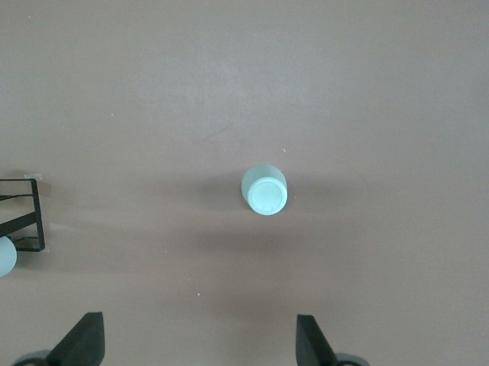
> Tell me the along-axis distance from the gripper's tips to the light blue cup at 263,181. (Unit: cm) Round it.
The light blue cup at 263,181: 30 cm.
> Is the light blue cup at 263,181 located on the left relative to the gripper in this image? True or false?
False
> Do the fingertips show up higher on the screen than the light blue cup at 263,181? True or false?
False.
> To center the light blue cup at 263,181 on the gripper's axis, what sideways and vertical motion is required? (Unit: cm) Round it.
It's 7 cm to the right and 6 cm up.
